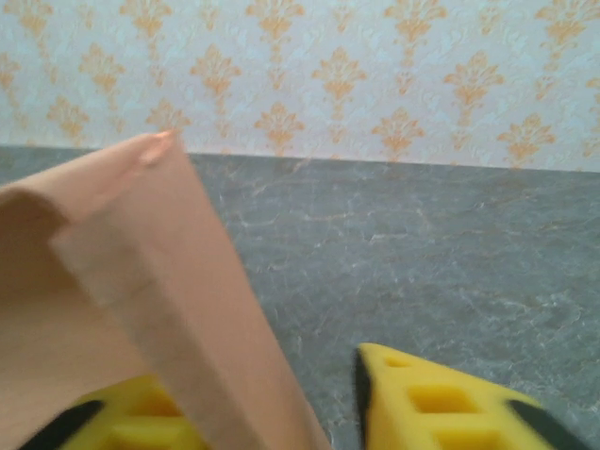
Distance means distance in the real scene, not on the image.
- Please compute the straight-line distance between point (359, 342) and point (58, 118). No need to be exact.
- approx. 49 centimetres
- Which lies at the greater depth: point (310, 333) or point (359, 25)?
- point (359, 25)
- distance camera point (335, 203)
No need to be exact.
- approx. 37 centimetres
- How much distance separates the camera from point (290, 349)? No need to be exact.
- approx. 24 centimetres
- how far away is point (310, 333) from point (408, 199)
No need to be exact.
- approx. 19 centimetres
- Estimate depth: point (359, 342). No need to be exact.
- approx. 24 centimetres
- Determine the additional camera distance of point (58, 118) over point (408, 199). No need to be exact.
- approx. 11 centimetres
